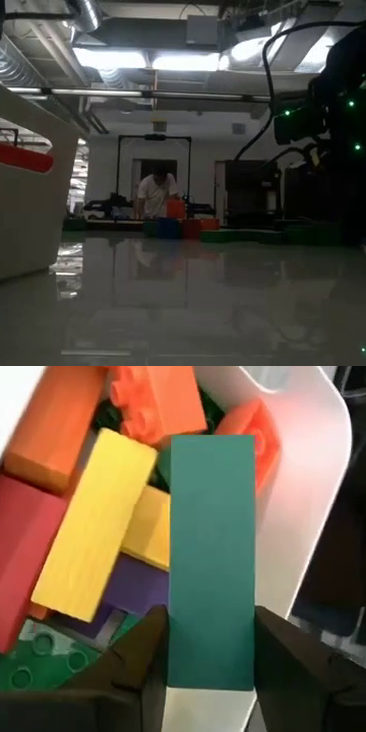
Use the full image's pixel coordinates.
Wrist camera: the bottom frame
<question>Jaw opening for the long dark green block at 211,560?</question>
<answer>2.4 centimeters</answer>
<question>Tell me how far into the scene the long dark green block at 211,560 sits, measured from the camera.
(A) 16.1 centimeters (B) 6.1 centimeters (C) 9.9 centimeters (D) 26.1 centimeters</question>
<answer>(C)</answer>
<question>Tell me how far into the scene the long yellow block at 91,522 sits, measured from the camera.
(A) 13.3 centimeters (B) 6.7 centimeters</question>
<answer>(A)</answer>
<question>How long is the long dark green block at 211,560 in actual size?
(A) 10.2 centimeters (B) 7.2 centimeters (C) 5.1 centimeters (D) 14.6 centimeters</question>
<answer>(B)</answer>
